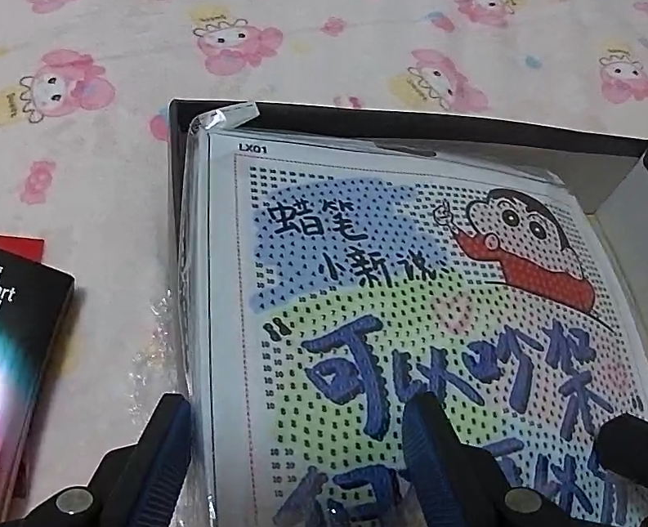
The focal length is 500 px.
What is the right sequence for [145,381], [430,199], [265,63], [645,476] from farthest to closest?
1. [265,63]
2. [145,381]
3. [430,199]
4. [645,476]

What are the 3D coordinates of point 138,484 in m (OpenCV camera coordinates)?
(-0.032, 0.039, 0.078)

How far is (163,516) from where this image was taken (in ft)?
0.272

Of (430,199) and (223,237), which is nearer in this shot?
(223,237)

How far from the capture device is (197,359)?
119mm

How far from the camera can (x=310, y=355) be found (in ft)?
0.419

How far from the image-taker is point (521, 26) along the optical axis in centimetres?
46.9

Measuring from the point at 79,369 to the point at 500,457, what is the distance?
0.188 metres

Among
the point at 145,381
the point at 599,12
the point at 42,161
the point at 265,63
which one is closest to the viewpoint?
the point at 145,381

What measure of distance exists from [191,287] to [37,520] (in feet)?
0.246

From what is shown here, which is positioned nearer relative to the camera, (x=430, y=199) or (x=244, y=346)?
(x=244, y=346)

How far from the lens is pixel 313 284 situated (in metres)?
0.140

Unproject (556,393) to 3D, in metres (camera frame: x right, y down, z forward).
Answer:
(0.075, 0.041, 0.145)

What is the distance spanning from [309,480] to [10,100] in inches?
13.00

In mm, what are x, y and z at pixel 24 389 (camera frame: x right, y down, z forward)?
(-131, 55, 187)

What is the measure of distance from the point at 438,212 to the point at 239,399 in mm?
95

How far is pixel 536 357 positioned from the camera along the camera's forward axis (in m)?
0.150

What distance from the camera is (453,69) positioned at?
425 mm

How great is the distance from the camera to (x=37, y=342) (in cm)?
20.0

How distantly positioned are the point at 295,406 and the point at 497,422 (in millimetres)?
60

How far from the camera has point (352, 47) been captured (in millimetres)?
411

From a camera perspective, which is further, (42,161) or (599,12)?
(599,12)

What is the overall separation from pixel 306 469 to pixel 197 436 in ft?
0.088
